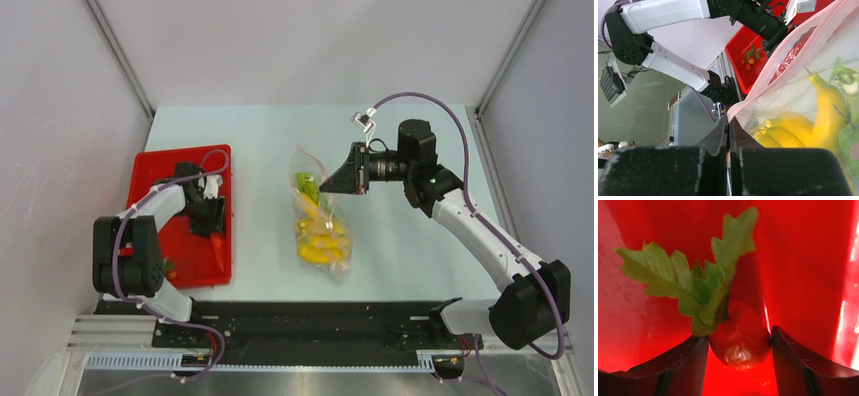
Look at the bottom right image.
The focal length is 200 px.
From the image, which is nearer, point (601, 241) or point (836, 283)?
point (601, 241)

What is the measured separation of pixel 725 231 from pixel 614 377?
0.082 meters

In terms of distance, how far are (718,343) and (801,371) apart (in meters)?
0.061

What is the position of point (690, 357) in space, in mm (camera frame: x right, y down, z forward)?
(-18, 28, 93)

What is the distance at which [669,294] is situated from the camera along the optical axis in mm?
110

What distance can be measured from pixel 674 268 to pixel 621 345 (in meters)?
0.079

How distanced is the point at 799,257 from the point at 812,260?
0.010 m

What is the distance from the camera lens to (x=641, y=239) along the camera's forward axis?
0.109 meters

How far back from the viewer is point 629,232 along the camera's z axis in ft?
0.348

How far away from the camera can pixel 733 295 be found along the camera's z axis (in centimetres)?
14.5

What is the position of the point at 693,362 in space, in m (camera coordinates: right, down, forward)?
(-0.017, 0.032, 0.098)

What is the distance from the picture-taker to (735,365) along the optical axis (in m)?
0.123

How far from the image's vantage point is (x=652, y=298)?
0.131 meters

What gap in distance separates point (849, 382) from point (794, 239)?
100 mm

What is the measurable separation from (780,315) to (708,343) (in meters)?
0.060

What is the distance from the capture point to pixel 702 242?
0.381 ft

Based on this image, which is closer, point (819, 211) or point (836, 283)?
point (819, 211)

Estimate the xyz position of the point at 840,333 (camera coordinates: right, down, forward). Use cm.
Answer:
(11.2, 3.5, 19.0)

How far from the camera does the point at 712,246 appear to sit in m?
0.105

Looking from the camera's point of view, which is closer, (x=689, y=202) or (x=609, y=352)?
(x=689, y=202)

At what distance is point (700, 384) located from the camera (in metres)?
0.113
